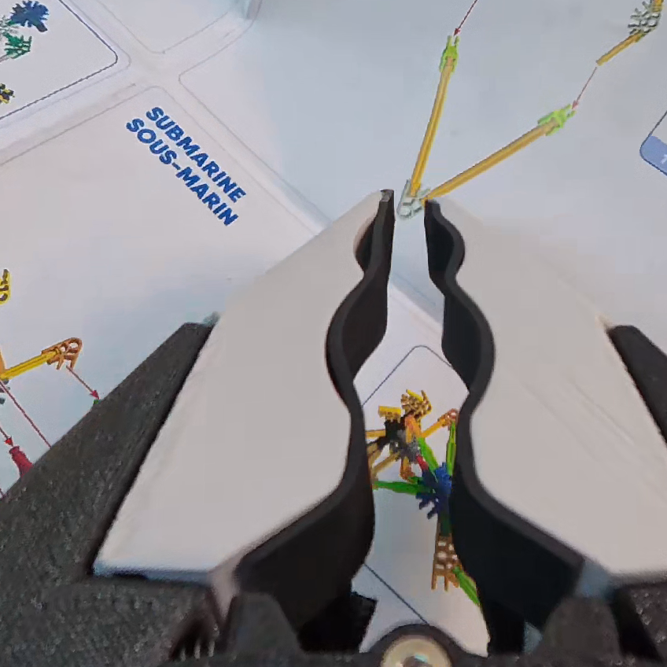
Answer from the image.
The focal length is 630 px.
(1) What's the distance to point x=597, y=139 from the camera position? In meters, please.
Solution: Point x=597, y=139 sits about 0.157 m away.
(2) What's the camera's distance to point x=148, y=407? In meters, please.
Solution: 0.087 m or so.
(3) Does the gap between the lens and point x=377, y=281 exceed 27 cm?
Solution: No
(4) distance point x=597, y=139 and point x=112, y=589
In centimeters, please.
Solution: 14.9 cm or so.
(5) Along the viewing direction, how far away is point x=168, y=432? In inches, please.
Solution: That's 3.3 in.
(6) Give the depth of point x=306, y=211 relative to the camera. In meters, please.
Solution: The depth is 0.187 m.
